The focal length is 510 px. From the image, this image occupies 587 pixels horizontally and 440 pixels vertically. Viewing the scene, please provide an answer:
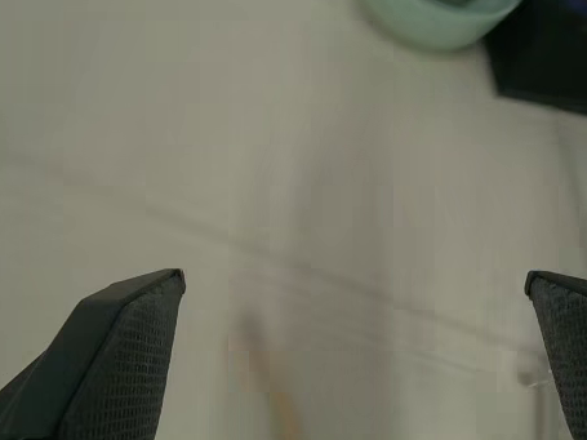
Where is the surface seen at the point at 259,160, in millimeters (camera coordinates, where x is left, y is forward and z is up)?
(20, 314, 36)

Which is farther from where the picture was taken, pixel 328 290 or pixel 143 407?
pixel 328 290

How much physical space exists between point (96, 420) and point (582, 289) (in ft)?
0.25

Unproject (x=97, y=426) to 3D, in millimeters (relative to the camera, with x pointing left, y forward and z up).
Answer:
(25, 64, -26)

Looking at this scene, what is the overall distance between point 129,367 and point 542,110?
1.391 feet

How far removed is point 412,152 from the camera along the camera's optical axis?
35.7 centimetres

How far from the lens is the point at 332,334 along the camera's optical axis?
262 millimetres

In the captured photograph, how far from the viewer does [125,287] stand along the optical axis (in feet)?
0.28

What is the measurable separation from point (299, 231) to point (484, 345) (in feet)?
0.40

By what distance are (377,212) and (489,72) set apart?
0.616 feet

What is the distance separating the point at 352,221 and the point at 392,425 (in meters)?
0.12

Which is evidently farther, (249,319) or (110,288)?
(249,319)

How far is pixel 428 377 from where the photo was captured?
0.26m

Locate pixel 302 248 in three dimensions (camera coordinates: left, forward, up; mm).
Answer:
(-5, 287, -16)

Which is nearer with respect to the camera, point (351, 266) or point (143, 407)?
point (143, 407)

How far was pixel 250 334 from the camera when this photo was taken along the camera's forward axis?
249mm

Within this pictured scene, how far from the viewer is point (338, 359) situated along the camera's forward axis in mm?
255

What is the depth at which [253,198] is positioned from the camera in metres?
0.30

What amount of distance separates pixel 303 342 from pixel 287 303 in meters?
0.02

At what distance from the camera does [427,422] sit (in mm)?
248

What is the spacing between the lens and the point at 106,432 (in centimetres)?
6.7
